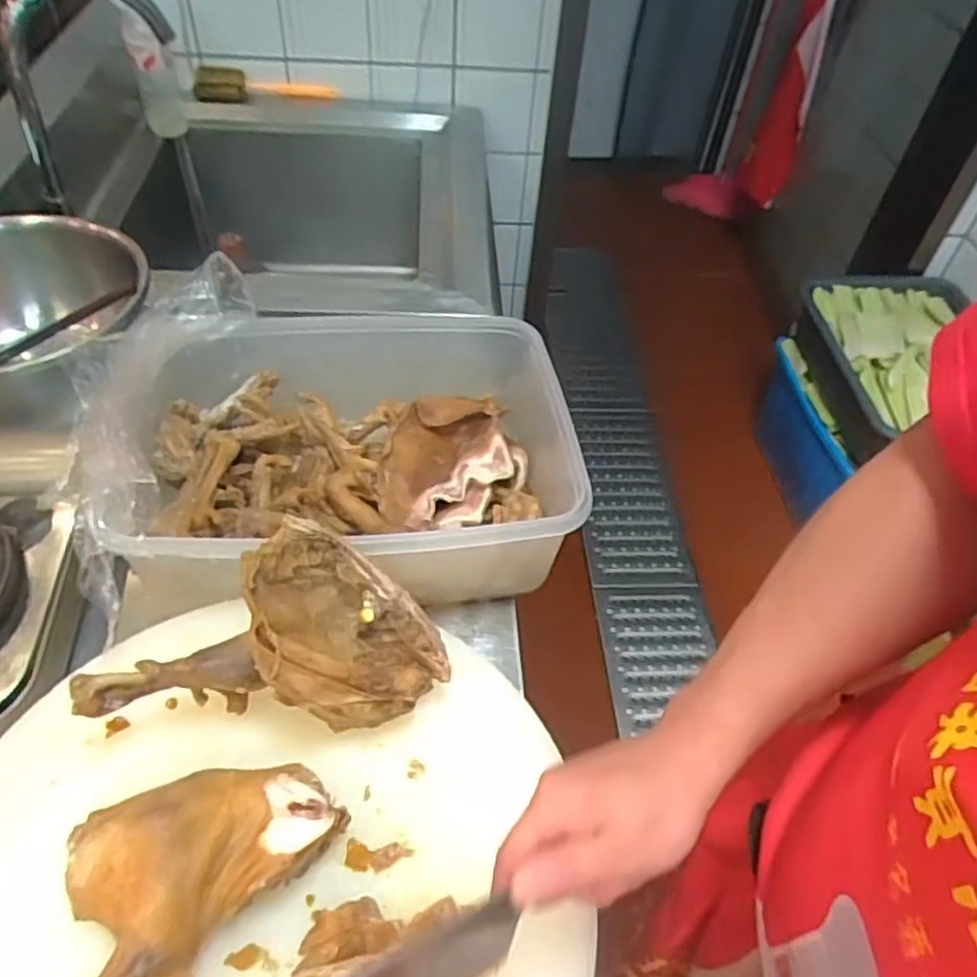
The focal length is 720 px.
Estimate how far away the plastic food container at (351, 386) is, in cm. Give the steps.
Opposite edges: (82, 462), (585, 462)
Physical span ≈ 46.1 cm
Apparent span = 585 - 82 = 503 px
Depth = focal length * physical span / apparent span = 720 * 46.1 / 503 = 66.0 cm
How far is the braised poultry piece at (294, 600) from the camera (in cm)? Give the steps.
Opposite edges: (76, 715), (324, 527)
Physical span ≈ 21.4 cm
Apparent span = sqrt((324 - 76)^2 + (715 - 527)^2) = 311 px
Depth = focal length * physical span / apparent span = 720 * 21.4 / 311 = 49.5 cm
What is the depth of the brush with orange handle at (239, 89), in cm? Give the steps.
Opposite edges: (193, 83), (338, 92)
Physical span ≈ 28.0 cm
Apparent span = sqrt((338 - 193)^2 + (92 - 83)^2) = 145 px
Depth = focal length * physical span / apparent span = 720 * 28.0 / 145 = 139.0 cm
